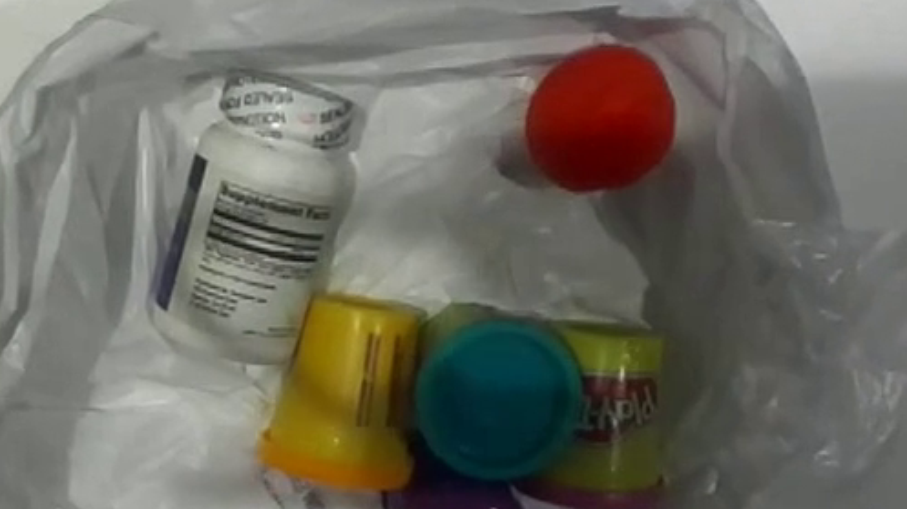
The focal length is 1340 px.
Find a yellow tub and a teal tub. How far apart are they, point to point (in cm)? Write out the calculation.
Yellow tub: pixel (349, 394), depth ≈ 41.7 cm
Teal tub: pixel (499, 398), depth ≈ 41.1 cm
Offset across the image ≈ 4.6 cm
Depth offset = 41.7 - 41.1 = 0.6 cm
Total distance = sqrt(offset across the image^2 + depth offset^2) = sqrt(4.6^2 + 0.6^2) = 4.6 cm
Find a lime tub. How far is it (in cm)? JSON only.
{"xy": [621, 418], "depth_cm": 42.6}
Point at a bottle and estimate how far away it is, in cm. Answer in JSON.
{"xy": [250, 239], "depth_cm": 39.3}
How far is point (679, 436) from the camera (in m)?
0.442
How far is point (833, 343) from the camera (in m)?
0.404
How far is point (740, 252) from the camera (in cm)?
40.8
